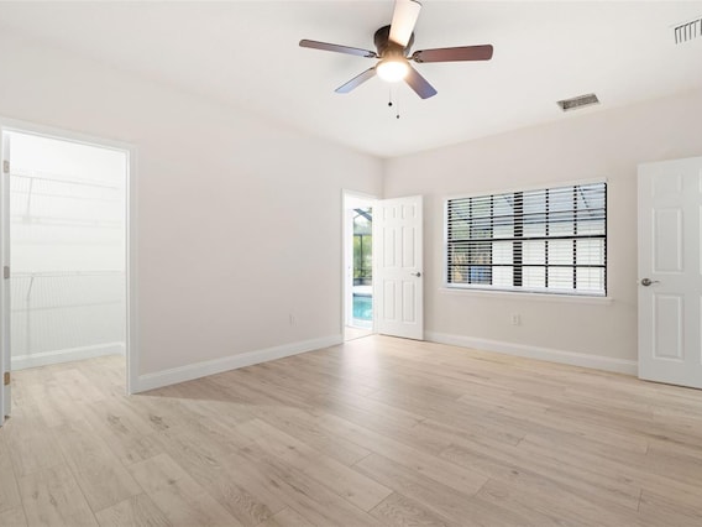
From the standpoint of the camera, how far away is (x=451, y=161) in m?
5.06

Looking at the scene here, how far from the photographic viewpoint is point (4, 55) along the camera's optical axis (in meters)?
2.66

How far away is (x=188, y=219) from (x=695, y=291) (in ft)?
16.1

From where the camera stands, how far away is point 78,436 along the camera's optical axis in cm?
250

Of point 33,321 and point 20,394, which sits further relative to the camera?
point 33,321

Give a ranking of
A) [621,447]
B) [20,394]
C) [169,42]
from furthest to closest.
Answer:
[20,394], [169,42], [621,447]

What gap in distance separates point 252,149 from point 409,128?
6.28ft

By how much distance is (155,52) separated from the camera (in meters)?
2.89

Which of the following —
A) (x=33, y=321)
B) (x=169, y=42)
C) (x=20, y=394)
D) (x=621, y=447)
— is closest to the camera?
(x=621, y=447)

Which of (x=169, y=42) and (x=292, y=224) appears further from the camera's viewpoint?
(x=292, y=224)

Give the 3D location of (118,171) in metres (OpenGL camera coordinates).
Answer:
(-3.01, 1.19, -4.70)

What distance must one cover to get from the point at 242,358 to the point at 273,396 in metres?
1.03

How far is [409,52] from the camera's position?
2738mm

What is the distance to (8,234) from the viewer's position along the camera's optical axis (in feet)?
9.04

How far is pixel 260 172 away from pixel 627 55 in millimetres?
3593

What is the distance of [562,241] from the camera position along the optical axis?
4.22 m

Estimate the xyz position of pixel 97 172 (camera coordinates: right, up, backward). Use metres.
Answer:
(-3.20, 1.15, -4.59)

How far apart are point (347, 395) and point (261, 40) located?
295 centimetres

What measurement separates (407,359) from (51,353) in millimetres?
4153

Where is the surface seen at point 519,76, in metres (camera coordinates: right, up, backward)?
(1.50, 1.66, -3.14)

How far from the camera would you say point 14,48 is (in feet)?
8.86

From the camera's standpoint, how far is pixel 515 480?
1.94 metres

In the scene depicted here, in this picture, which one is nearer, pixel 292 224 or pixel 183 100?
pixel 183 100
